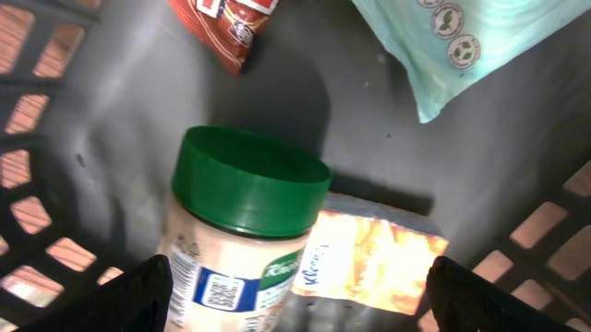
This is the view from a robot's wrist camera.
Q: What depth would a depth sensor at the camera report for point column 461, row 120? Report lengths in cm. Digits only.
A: 15.8
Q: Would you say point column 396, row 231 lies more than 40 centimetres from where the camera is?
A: nope
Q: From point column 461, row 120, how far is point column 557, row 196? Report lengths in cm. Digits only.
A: 6.4
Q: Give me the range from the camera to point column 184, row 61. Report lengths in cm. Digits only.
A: 15.2
